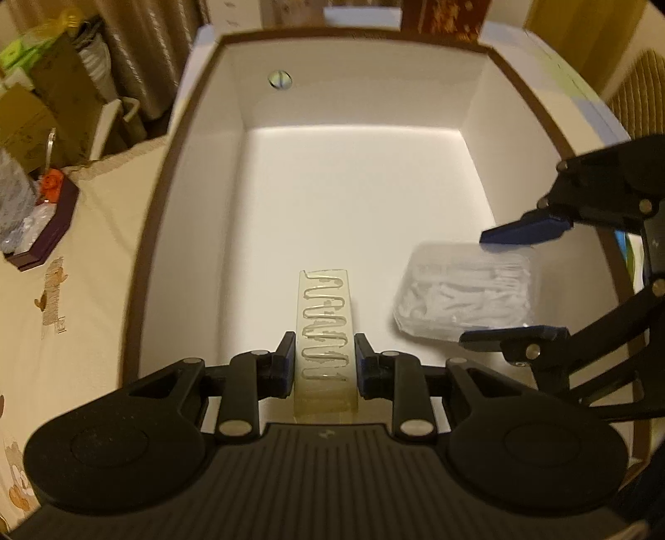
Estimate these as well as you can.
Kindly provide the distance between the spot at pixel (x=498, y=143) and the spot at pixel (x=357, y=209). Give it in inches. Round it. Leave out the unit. 6
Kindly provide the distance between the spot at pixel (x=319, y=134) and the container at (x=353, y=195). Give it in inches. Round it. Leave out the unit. 3
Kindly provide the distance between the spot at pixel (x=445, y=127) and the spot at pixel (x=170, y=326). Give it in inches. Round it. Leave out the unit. 13
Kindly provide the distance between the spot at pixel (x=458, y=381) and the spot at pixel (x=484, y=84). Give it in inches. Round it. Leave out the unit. 11
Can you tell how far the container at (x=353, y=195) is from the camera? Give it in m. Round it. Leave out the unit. 0.27
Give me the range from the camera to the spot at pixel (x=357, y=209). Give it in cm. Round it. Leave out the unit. 26
